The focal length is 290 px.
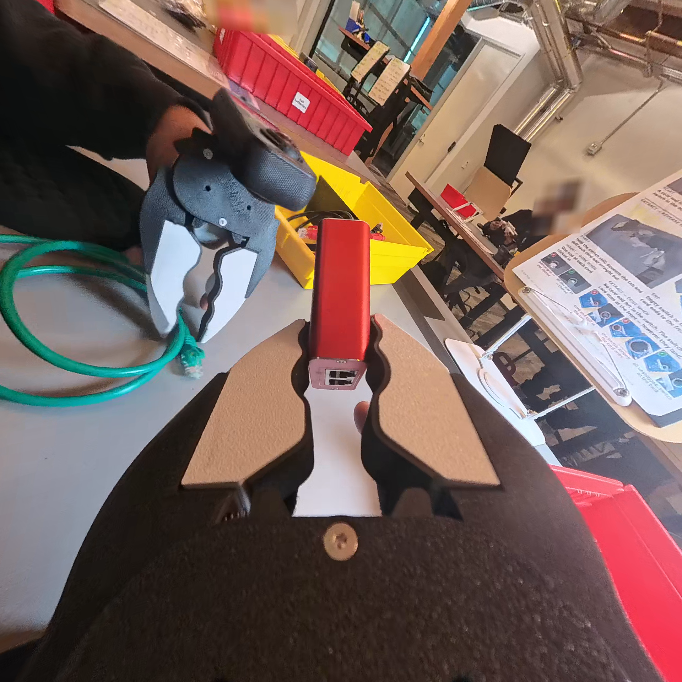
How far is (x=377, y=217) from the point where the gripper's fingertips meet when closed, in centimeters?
52.8

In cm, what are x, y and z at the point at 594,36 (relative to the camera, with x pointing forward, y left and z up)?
(342.9, -303.7, 365.0)

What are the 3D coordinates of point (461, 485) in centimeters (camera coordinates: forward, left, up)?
(6.2, -2.6, -3.2)

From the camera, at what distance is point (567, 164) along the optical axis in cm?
393.8

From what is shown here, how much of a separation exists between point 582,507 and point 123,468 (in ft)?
1.662

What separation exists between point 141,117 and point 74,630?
312mm

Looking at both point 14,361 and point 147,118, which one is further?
point 147,118

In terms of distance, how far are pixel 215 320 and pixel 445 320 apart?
531 millimetres

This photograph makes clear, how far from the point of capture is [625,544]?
0.336 m

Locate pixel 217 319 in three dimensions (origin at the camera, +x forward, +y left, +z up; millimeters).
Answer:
(243, 105, 18)

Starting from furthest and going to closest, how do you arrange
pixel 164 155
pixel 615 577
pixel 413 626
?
pixel 615 577, pixel 164 155, pixel 413 626

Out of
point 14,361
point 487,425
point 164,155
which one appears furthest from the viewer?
point 164,155

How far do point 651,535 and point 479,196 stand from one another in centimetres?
219.5

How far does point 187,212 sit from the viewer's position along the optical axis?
203 mm

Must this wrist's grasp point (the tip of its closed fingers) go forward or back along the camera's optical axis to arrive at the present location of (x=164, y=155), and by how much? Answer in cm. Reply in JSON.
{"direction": "forward", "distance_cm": 7.0}

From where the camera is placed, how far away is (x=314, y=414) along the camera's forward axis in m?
0.278

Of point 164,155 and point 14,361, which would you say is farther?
point 164,155

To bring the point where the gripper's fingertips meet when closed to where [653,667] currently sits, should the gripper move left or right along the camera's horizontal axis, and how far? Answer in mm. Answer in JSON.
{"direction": "right", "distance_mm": 45}

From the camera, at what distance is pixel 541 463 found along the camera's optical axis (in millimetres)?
66

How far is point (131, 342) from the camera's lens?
22.3cm

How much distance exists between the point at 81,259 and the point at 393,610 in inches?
12.68

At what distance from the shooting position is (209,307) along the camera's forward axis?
24.0 centimetres

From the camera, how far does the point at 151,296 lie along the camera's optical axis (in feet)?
0.691

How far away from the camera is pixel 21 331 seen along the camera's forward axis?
168 mm

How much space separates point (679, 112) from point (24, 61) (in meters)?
5.553

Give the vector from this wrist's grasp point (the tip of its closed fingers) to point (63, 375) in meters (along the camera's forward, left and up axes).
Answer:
(0.041, 0.179, -0.031)

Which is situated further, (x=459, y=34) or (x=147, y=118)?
(x=459, y=34)
